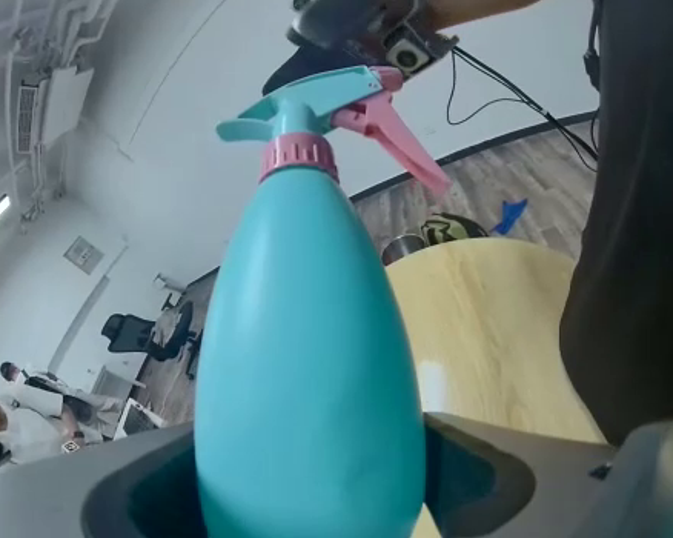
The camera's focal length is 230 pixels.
Please verify whether the lens is less than 10 feet from the spot at pixel (418,139). Answer: Yes.
Can you see the bottle? Answer: Yes.
